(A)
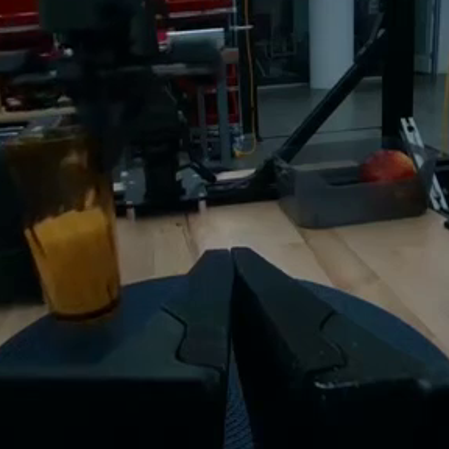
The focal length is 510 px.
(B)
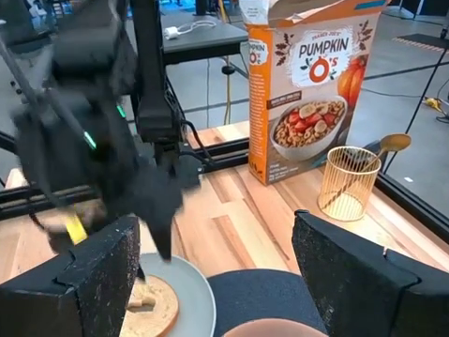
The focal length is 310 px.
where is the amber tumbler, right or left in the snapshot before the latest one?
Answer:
left
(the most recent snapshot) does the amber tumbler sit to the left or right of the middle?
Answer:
right
